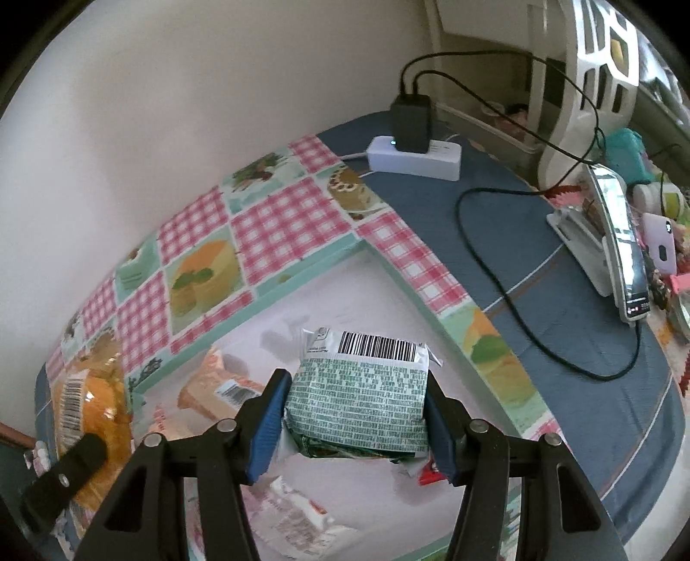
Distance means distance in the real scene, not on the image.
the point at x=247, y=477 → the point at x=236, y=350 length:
0.181 metres.
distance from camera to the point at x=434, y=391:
0.097 metres.
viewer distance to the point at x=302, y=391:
0.099 metres.
